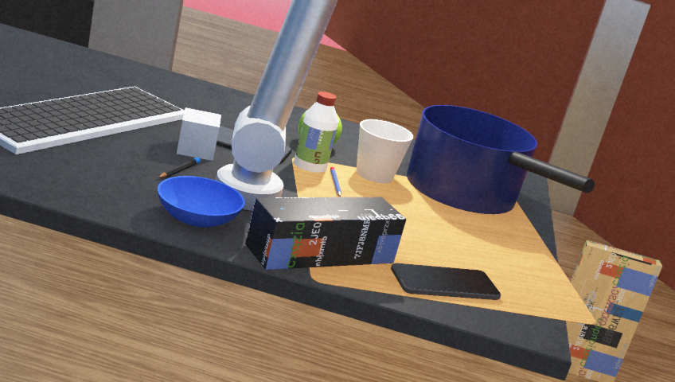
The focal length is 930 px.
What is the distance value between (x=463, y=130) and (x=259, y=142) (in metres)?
0.507

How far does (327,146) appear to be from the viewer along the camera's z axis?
4.939 feet

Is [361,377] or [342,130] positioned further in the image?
[361,377]

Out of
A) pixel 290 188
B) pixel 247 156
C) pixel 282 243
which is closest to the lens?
pixel 282 243

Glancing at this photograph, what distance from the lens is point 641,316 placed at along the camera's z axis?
2.786 metres

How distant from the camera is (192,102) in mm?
1689

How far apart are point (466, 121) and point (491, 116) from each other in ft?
0.146

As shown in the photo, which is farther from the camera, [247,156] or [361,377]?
[361,377]

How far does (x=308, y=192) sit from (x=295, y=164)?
0.106 m

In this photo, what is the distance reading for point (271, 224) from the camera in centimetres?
116.2

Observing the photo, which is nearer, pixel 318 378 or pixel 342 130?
pixel 342 130

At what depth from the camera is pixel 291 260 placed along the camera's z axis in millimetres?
1191

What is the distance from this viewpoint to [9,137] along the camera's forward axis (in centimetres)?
132.7

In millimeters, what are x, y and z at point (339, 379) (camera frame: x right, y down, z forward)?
(6, 524, 2578)

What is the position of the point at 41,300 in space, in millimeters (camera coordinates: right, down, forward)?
(-826, 306, 2588)

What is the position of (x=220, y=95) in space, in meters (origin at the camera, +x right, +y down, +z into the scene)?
(-0.223, -0.183, 1.763)

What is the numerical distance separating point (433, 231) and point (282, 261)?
314 millimetres

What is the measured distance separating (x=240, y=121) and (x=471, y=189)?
41.4 cm

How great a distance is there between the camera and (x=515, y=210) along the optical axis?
5.159 ft

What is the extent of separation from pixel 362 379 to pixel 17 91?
4.616ft

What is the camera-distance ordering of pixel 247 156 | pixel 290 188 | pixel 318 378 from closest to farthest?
pixel 247 156, pixel 290 188, pixel 318 378

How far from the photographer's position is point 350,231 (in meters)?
1.216

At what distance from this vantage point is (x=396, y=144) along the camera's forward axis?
150.2cm
